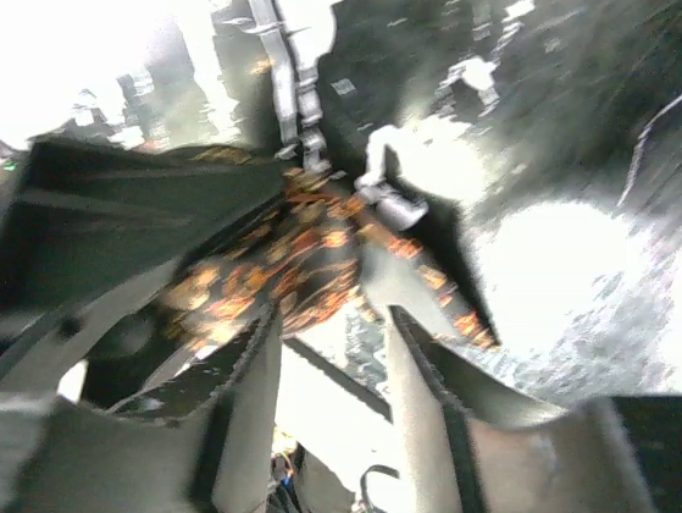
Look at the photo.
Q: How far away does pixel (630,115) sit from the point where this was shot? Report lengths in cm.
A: 8.1 cm
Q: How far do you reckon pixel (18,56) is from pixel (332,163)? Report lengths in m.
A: 0.235 m
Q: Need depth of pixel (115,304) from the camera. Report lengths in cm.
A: 13.2 cm
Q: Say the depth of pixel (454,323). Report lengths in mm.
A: 165 mm
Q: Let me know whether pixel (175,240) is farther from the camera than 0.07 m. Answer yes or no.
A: yes
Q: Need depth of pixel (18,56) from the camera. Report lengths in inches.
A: 10.6 in
